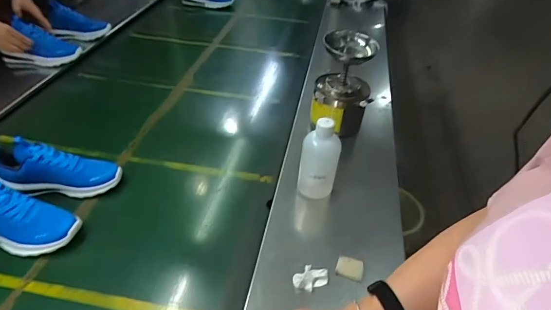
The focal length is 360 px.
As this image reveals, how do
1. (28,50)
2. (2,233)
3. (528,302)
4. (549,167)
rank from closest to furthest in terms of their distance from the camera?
(528,302)
(549,167)
(2,233)
(28,50)

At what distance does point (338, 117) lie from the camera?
0.939 meters

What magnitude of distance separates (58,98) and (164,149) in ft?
1.399

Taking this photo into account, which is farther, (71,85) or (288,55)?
(288,55)

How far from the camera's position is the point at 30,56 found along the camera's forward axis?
1175mm

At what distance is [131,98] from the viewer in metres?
1.340

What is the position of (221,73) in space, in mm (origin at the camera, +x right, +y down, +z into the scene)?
(-207, -311, 1374)

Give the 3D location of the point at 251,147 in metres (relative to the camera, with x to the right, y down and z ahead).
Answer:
(-0.092, -0.029, 1.379)

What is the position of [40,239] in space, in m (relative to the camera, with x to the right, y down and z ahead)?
(-0.437, 0.156, 0.652)

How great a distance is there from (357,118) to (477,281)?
2.349ft

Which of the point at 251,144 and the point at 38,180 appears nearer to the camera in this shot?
the point at 38,180

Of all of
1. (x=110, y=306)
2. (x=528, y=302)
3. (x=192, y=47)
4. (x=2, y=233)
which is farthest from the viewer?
(x=192, y=47)

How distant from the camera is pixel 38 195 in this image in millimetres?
775

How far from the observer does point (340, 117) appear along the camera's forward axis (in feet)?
3.076

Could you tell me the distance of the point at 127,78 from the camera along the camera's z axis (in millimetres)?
1277

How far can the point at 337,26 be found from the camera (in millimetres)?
2168

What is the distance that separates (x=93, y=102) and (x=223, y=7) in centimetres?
128.5

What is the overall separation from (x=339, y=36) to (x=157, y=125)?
0.617 m

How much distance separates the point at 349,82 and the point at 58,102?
101.2 centimetres

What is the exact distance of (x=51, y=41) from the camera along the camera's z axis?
1215 millimetres

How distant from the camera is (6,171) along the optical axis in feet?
2.420

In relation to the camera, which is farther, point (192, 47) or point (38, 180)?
point (192, 47)

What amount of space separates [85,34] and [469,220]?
4.896 feet
